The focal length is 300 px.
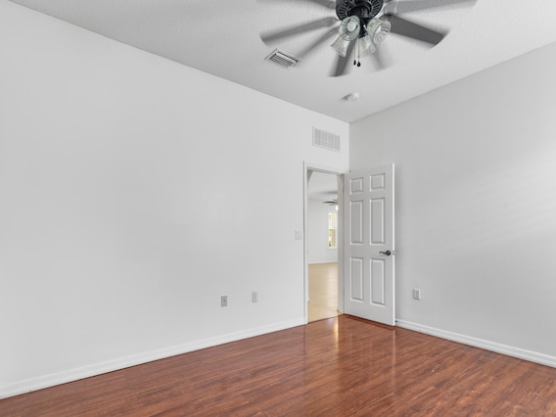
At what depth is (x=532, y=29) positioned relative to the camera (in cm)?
274

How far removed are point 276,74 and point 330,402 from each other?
3198 millimetres

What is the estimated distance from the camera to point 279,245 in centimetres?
395

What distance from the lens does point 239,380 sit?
254cm

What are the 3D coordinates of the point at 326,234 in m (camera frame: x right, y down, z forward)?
(2.02, 1.08, 12.69)

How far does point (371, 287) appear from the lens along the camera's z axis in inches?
170

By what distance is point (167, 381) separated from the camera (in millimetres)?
2501

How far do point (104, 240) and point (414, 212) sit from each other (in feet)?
12.0

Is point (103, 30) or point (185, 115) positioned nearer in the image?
point (103, 30)

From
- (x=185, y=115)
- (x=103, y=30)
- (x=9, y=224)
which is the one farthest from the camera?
(x=185, y=115)

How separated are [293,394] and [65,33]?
11.5ft

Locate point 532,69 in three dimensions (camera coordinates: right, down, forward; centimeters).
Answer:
(256, -139, 310)

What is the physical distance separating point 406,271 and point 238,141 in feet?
9.20

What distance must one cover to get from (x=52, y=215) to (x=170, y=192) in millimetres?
1008

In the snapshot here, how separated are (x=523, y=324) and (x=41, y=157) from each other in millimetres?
4691

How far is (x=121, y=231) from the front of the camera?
277cm

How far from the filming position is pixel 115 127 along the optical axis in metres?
2.78

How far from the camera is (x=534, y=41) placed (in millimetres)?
2929

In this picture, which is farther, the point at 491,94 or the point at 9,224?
the point at 491,94

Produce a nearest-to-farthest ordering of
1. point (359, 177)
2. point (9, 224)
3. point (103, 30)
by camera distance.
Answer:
1. point (9, 224)
2. point (103, 30)
3. point (359, 177)

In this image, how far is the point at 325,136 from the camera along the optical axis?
4.56 metres

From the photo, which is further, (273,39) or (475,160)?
(475,160)

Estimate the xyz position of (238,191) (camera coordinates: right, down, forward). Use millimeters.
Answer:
(-473, -204, 3601)
